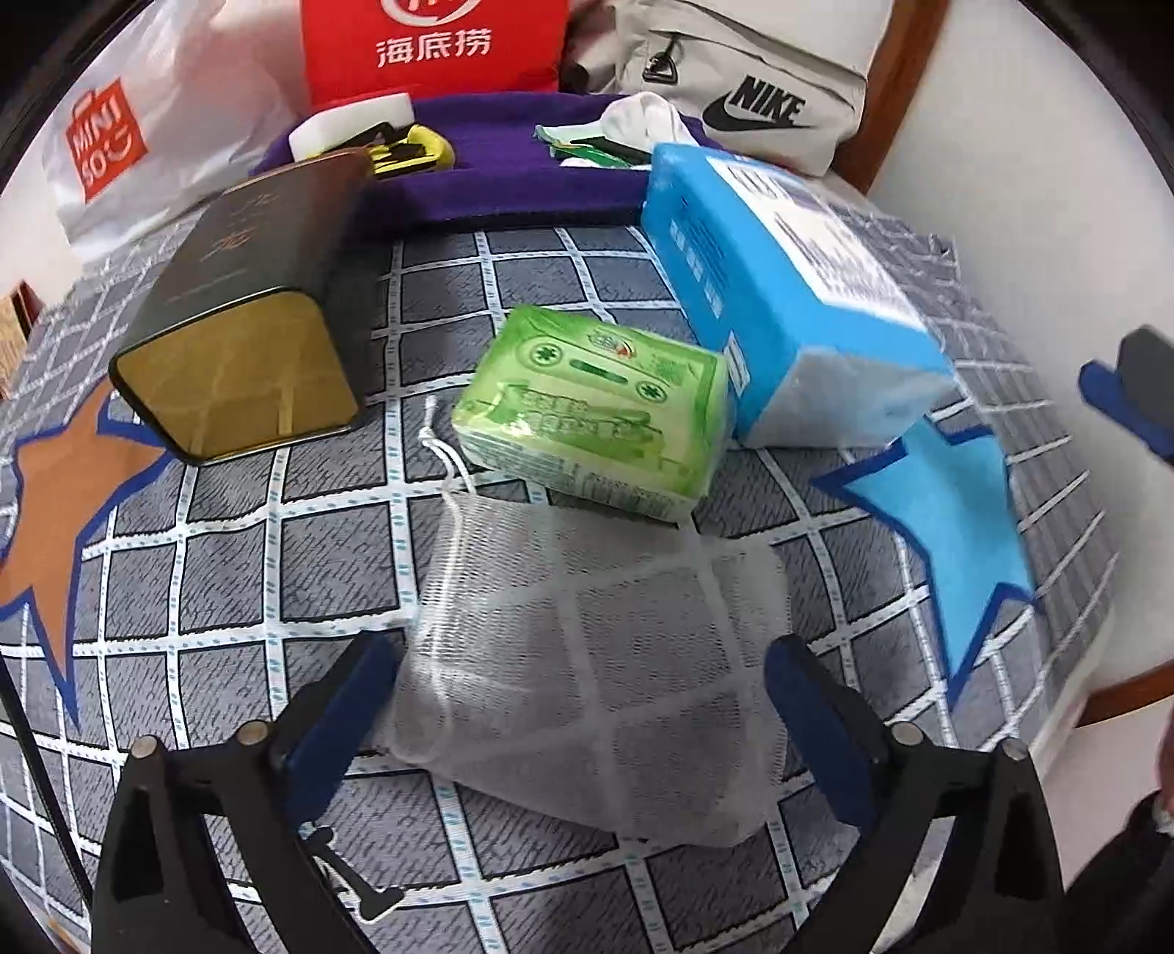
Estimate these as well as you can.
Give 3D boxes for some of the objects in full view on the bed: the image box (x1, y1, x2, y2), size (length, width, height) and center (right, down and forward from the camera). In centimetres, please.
1. green soap package: [452, 306, 728, 521]; [7.4, 5.5, 2.5]; [0.4, -2.0, 13.7] cm

